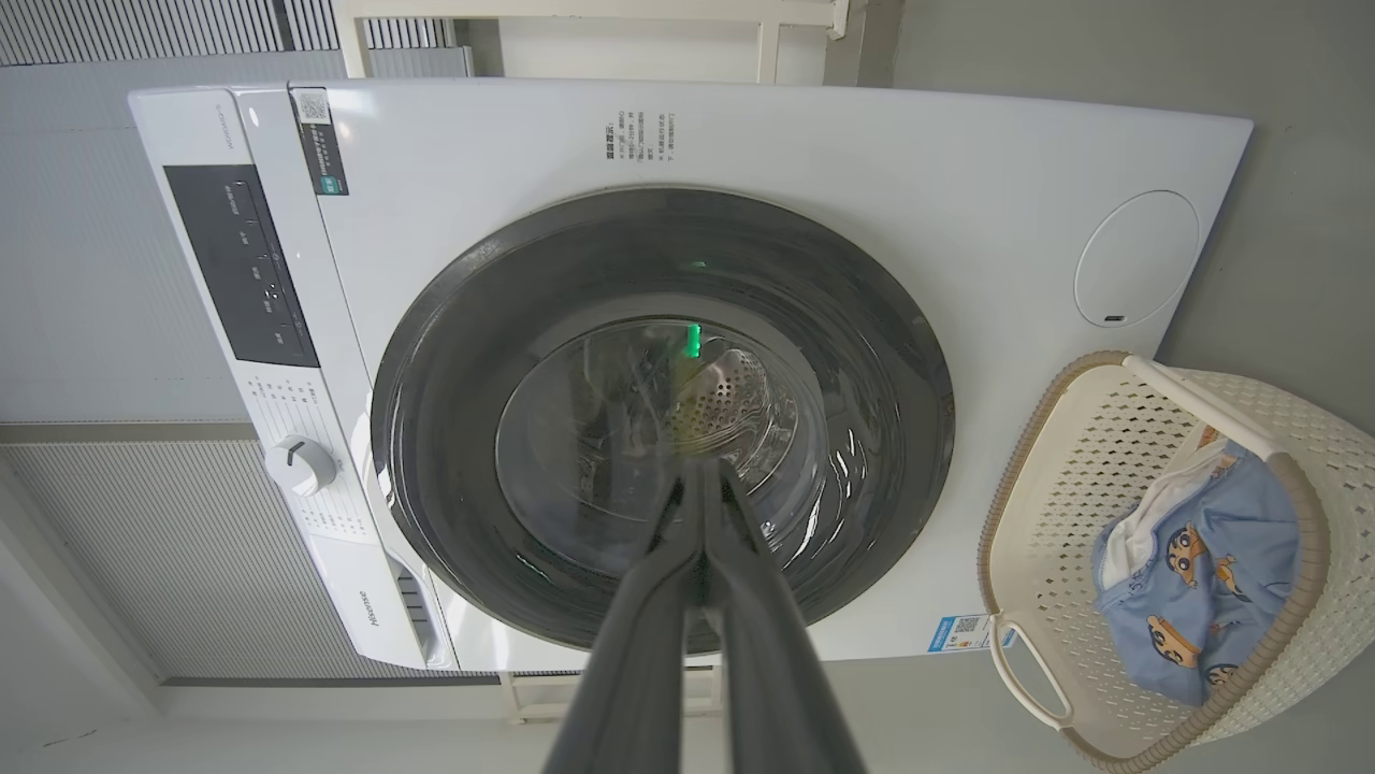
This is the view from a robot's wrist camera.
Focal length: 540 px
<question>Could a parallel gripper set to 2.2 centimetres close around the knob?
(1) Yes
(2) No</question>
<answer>(2)</answer>
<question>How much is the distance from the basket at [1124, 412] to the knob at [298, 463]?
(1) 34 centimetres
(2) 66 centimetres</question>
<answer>(2)</answer>
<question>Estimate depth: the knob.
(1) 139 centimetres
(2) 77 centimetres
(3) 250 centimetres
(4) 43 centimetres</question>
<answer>(4)</answer>
